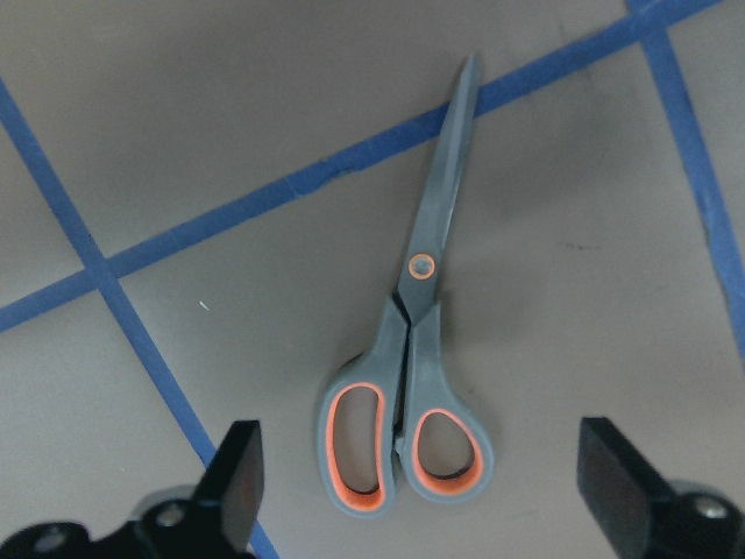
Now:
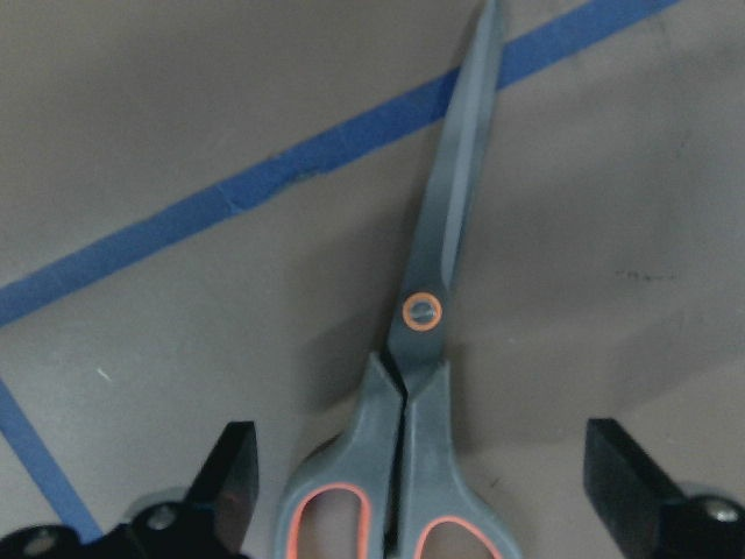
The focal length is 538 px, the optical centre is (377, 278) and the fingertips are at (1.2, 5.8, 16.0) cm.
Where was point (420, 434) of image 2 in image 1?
[419, 349]
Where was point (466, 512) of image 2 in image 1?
[450, 407]
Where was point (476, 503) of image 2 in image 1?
[458, 400]
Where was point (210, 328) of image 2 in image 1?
[274, 276]
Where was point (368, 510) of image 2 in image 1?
[383, 402]
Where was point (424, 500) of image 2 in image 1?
[421, 396]
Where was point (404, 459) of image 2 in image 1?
[408, 368]
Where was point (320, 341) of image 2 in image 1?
[353, 287]
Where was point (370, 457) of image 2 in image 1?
[385, 365]
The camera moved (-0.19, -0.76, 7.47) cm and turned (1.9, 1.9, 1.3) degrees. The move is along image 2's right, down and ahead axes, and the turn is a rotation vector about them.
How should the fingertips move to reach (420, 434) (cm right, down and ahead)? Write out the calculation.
Match in image 1: (419, 349)
Lens distortion: small
With the camera's turn undone = (419, 349) rotated by (-1.9, -1.9, -1.3) degrees = (403, 366)
Shift in y = 366 - 434 = -68 px
Pixels from centre = 366 - 278 = 88 px
Depth = (focal length × move down - pixels from centre × move ahead) / shift = (538 × (-0.76) - 88 × 7.47) / (-68) = (-408.88 - 657.36) / (-68) = -1066.24 / (-68) = 15.7 cm
Right of the camera = (x - centre x) × depth / focal length = (420 - 377) × 15.7 / 538 = 1.3 cm
Down from the camera = (y - centre y) × depth / focal length = (434 - 278) × 15.7 / 538 = 4.6 cm
From the fingertips = (right, down, depth) - fingertips = (1.3, 4.6, 15.7) - (1.2, 5.8, 16.0) = (0.1, -1.2, -0.3) cm
Between the fingers? maybe
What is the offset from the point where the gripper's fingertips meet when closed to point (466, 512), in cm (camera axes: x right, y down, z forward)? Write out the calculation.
Match in image 1: (450, 407)
Lens distortion: small
With the camera's turn undone = (450, 407) rotated by (-1.9, -1.9, -1.3) degrees = (436, 424)
Shift in y = 424 - 512 = -88 px
Pixels from centre = 424 - 278 = 146 px
Depth = (focal length × move down - pixels from centre × move ahead) / shift = (538 × (-0.76) - 146 × 7.47) / (-88) = (-408.88 - 1090.62) / (-88) = -1499.5 / (-88) = 17.0 cm
Right of the camera = (x - centre x) × depth / focal length = (466 - 377) × 17.0 / 538 = 2.8 cm
Down from the camera = (y - centre y) × depth / focal length = (512 - 278) × 17.0 / 538 = 7.4 cm
From the fingertips = (right, down, depth) - fingertips = (2.8, 7.4, 17.0) - (1.2, 5.8, 16.0) = (1.6, 1.6, 1.0) cm
Between the fingers? maybe
